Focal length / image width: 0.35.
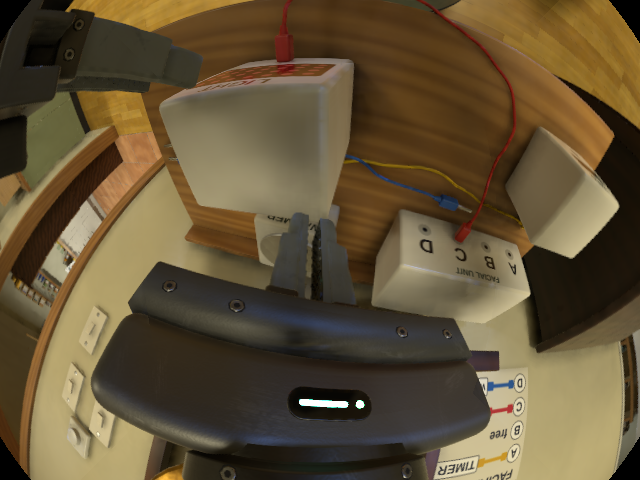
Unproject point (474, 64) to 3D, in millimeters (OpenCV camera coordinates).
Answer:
(164, -186, 148)

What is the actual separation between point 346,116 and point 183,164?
0.155m

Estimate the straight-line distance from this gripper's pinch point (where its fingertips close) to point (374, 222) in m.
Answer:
0.244

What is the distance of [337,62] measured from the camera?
16.2cm

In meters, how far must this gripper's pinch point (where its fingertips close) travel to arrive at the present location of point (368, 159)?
0.181

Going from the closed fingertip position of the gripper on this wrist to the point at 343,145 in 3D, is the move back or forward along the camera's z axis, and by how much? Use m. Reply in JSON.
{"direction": "forward", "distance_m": 0.057}

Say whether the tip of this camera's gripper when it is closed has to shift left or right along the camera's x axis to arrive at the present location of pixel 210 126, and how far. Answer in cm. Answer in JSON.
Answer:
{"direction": "left", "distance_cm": 6.7}

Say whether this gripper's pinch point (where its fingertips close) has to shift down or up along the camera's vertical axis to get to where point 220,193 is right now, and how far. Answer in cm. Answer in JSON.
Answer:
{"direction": "up", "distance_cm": 3.2}

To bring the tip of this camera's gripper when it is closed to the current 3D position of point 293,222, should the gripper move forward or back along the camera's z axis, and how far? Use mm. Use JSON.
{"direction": "back", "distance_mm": 21}

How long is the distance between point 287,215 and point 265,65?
147 millimetres

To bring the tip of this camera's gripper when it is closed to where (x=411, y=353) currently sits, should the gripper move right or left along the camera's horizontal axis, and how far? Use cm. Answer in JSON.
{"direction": "right", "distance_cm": 3.4}

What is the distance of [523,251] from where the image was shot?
0.325m

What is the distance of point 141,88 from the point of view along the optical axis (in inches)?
3.58

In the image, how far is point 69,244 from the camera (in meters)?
1.798

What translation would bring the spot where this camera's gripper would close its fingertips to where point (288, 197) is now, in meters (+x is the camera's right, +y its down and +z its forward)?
(-0.017, -0.024, 0.013)

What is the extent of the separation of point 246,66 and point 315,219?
0.175 metres

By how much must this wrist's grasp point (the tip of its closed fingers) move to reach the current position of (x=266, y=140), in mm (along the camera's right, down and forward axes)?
(-27, -55, -23)

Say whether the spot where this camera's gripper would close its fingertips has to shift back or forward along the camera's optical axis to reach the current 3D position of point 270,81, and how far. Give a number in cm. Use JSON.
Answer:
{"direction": "back", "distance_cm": 4.4}

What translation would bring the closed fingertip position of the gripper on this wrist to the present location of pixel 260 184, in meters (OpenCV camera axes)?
(-0.038, -0.034, 0.008)

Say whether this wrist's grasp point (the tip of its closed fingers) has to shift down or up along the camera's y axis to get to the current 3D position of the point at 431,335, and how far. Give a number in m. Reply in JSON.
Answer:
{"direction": "down", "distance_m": 0.040}
